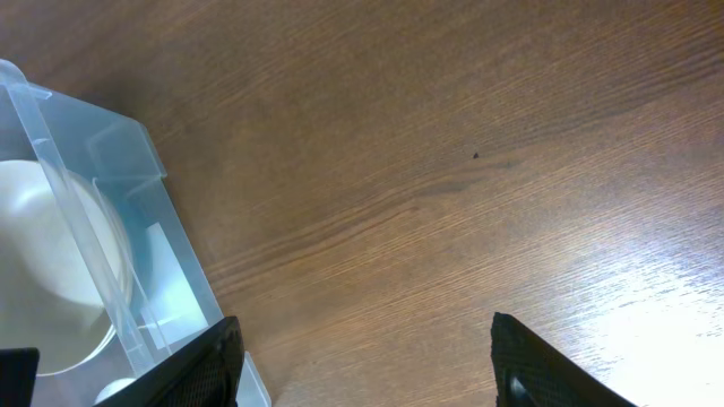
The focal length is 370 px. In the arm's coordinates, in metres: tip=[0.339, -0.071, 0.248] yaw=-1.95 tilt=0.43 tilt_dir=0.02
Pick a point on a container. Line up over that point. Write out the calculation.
Container: pixel (88, 145)
Spot straight below the gripper: (407, 229)
Gap right in the image ≈ -0.262 m
Gap up in the image ≈ 0.074 m
Image right, in the arm's axes = (cos(yaw), sin(yaw)) = (cos(-1.95), sin(-1.95)) = (-0.370, -0.929)
Image up, in the arm's axes = (-sin(yaw), cos(yaw)) = (0.929, -0.370)
Move = gap right × image right + gap up × image up = -0.262 × (-0.370, -0.929) + 0.074 × (0.929, -0.370) = (0.166, 0.216) m
Target = tip + move = (0.339, -0.071) + (0.166, 0.216) = (0.505, 0.145) m
Length of the move = √(0.166² + 0.216²) = 0.272 m
Lined up before the move (within 0.02 m)? 0.272 ≥ 0.02, so no
